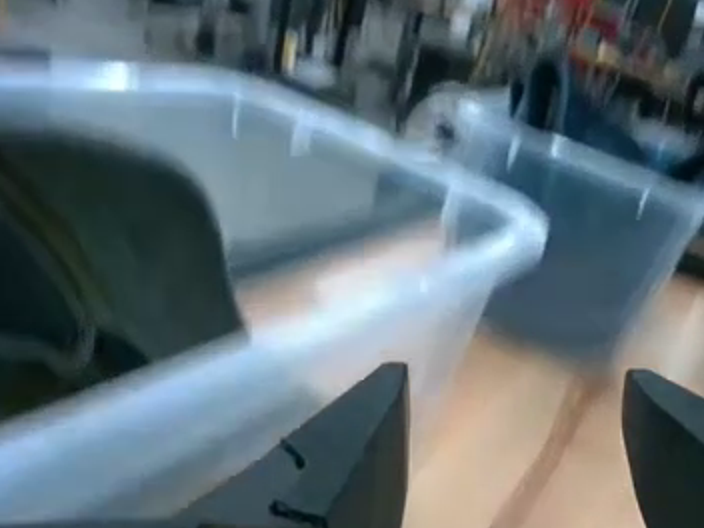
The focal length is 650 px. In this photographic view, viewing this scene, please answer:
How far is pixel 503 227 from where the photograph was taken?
0.27 metres

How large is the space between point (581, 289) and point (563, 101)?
0.14 m

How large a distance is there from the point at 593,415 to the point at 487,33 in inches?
125.64

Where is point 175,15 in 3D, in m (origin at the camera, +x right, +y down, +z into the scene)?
(-0.915, -1.322, 3.679)

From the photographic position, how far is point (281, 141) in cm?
35.9

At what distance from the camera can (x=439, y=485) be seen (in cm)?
26.5

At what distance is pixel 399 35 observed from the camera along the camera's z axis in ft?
11.97

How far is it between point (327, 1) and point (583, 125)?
355.9 cm

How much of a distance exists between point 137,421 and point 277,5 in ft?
13.39

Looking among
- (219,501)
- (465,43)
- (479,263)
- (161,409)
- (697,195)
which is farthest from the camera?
(465,43)

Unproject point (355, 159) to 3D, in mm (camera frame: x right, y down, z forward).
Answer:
(3, -54, 338)

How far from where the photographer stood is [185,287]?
11.77 inches

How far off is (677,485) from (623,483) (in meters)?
0.23

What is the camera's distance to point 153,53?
3.09 meters

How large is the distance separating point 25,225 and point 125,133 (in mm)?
77

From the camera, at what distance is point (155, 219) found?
0.30m

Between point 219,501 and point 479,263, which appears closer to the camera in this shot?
point 219,501

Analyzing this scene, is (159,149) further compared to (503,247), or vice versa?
(159,149)

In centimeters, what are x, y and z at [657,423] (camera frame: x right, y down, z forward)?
(4.2, 2.2, 8.4)

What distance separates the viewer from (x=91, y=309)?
25.6cm

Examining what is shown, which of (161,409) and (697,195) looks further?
(697,195)

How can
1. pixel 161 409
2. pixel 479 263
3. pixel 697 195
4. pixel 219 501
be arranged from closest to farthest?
pixel 219 501 → pixel 161 409 → pixel 479 263 → pixel 697 195

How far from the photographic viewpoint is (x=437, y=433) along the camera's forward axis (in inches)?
11.45
